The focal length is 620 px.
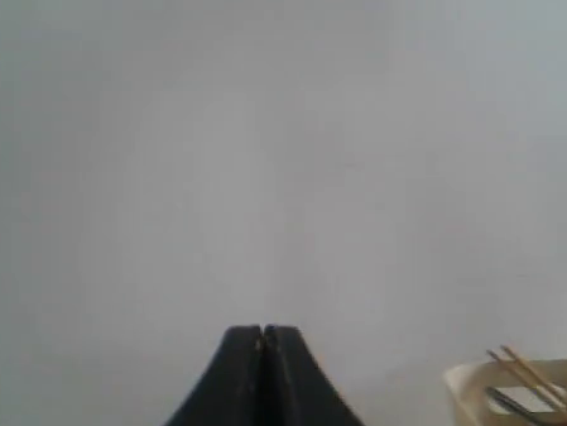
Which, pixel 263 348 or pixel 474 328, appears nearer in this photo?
pixel 263 348

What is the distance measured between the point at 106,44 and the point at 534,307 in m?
0.532

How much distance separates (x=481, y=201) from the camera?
674mm

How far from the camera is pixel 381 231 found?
67.0 centimetres

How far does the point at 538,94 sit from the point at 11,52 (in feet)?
1.801

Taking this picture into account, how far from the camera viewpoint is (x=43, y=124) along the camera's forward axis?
2.094 ft

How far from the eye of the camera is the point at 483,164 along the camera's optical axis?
0.671m

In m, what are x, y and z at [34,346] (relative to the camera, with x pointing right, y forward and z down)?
(-0.266, 0.661, 0.143)

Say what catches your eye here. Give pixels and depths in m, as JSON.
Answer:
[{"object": "bare wall", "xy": [239, 119], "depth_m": 0.651}]

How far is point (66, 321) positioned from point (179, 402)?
0.150 metres

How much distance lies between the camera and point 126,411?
2.207 feet

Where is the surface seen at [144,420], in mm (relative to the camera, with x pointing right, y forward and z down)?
(-151, 674, 224)

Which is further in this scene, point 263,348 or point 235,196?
point 235,196

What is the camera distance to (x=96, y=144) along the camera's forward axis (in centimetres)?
64.4

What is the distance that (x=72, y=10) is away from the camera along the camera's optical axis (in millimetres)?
629

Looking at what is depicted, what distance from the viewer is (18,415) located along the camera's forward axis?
0.667 metres

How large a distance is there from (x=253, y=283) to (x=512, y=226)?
28.4cm
